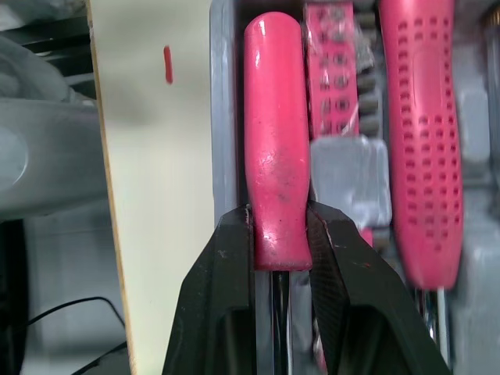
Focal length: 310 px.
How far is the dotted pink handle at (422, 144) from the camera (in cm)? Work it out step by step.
Actual span ≈ 2.2 cm
Endpoints: (389, 146), (458, 143)
Span in the image = √((458 - 389)² + (146 - 143)²) = 69 px
Depth = focal length · actual span / span in the image = 310 · 2.2 / 69 = 9.9 cm
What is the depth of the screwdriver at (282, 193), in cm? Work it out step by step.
Actual span ≈ 1.8 cm
Endpoints: (249, 194), (307, 193)
Span in the image = √((307 - 249)² + (194 - 193)²) = 58 px
Depth = focal length · actual span / span in the image = 310 · 1.8 / 58 = 9.6 cm
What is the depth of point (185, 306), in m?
0.060
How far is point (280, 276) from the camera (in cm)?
9.7
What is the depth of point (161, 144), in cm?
13.2
